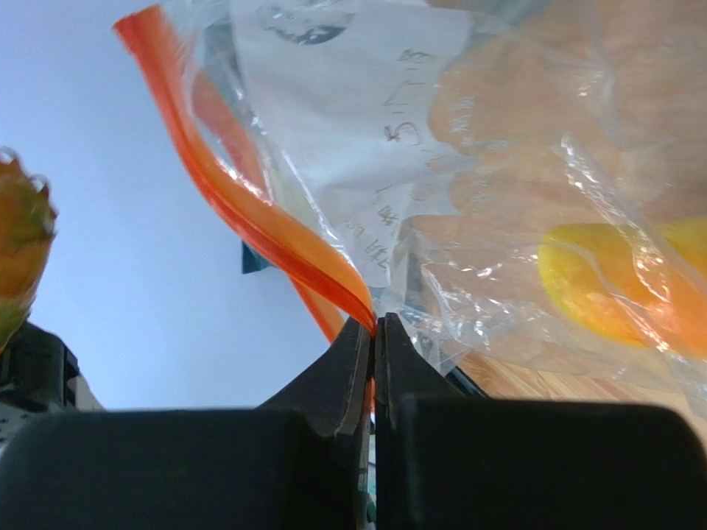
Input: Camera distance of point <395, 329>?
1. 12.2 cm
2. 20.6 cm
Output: 1
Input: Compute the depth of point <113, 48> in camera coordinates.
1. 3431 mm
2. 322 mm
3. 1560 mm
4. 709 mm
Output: 4
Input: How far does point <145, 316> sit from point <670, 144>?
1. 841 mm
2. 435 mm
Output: 1
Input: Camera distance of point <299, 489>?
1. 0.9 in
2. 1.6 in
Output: 2
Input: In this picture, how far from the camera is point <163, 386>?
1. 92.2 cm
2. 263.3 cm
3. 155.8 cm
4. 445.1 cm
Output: 1
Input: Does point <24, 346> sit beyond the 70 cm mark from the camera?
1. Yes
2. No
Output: 2
